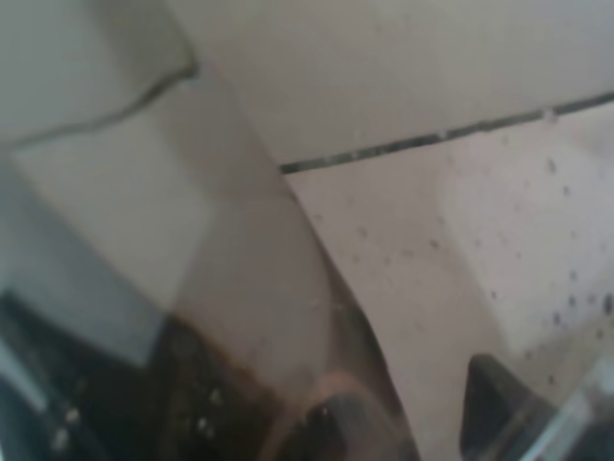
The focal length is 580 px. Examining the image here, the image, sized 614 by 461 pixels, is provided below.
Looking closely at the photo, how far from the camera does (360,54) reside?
29.1cm

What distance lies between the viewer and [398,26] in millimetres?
297
